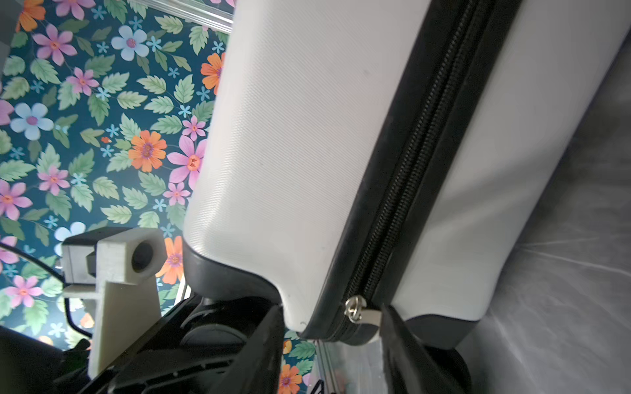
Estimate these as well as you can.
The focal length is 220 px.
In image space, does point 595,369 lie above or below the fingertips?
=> In the image, point 595,369 is below the fingertips.
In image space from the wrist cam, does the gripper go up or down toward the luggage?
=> To aim directly at the luggage, the end effector must shift, in its own camera frame, up.
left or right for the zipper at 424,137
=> The side of the gripper that the zipper at 424,137 is on is the right.
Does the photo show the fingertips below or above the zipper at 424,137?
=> The fingertips appear below the zipper at 424,137 in the photo.
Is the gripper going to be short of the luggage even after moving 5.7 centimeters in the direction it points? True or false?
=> False.
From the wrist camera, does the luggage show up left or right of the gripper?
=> In the photo, the luggage is found to the right of the gripper.
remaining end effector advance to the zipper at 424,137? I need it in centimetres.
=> The along-axis distance from the fingertips to the zipper at 424,137 works out to 4.0 centimeters.
